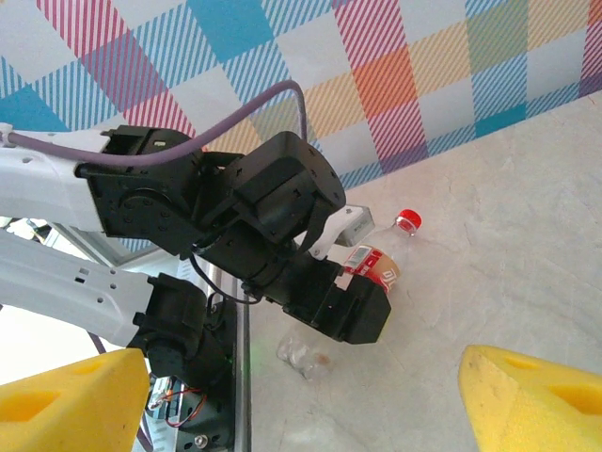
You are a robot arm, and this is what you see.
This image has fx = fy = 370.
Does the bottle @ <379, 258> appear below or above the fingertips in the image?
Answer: The bottle @ <379, 258> appears above the fingertips in the image.
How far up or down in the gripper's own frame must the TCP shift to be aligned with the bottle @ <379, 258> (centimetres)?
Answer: Shift 14.6 centimetres down.
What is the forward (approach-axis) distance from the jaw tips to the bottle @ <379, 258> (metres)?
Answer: Close to 0.297 metres.
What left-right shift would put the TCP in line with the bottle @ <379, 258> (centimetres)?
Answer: 9.2 centimetres right, roughly.
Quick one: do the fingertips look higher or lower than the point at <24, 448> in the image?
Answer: The fingertips are higher in the image.
